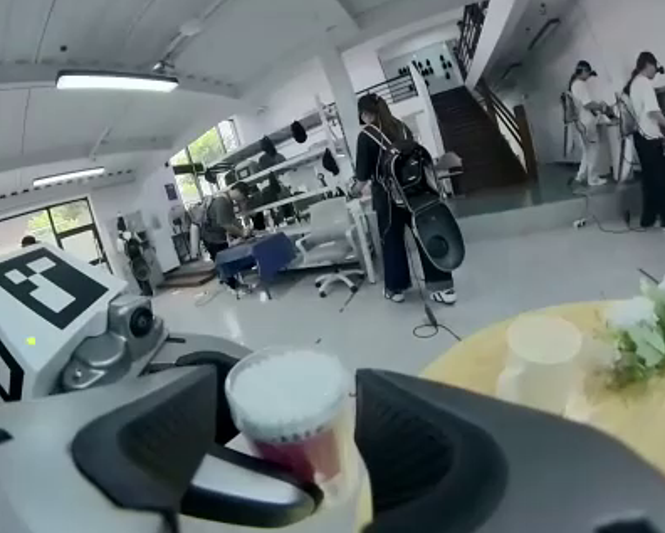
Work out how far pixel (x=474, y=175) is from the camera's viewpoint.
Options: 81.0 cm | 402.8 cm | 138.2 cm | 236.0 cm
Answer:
402.8 cm
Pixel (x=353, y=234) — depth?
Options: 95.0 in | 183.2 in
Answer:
95.0 in
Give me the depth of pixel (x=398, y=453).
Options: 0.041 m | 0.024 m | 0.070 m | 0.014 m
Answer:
0.070 m
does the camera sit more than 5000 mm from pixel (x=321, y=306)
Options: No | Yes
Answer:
No
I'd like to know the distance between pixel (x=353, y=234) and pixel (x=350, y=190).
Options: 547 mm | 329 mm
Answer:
547 mm
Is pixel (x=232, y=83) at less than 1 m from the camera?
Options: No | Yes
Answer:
No
